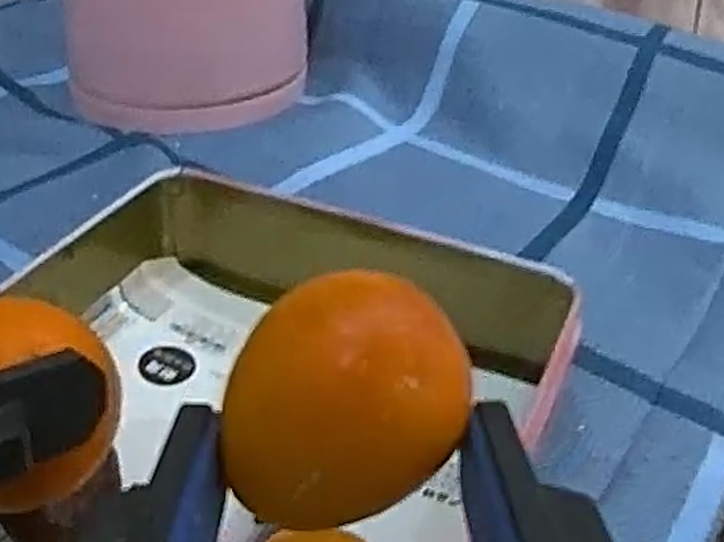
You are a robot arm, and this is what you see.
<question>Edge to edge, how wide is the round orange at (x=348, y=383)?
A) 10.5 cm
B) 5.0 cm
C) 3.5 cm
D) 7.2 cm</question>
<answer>C</answer>
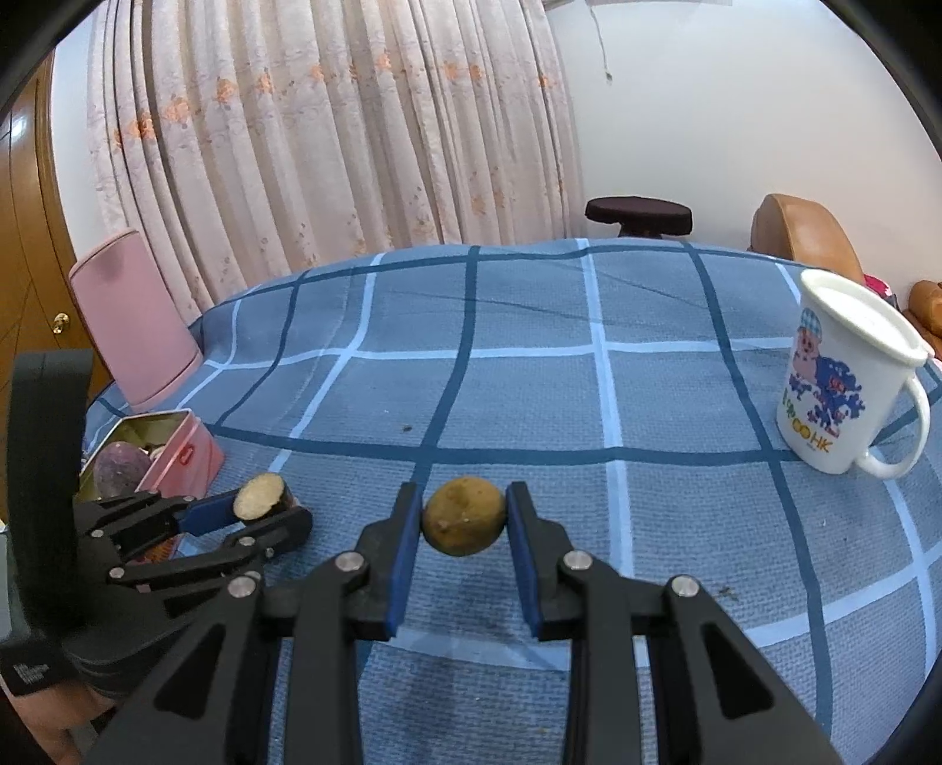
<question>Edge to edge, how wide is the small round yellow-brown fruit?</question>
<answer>2.5 cm</answer>
